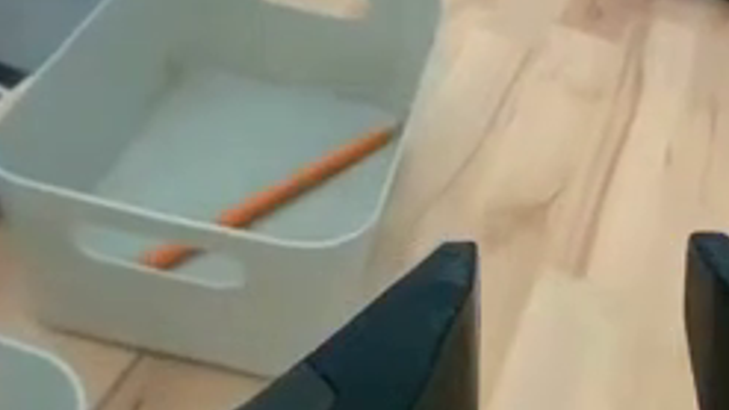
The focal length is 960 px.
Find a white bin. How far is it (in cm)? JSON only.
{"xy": [208, 84], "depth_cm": 49.7}
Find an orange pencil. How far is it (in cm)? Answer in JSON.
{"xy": [367, 146], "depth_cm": 47.3}
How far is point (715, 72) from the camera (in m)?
0.607
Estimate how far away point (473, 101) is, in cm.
53.6
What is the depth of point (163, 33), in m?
0.465
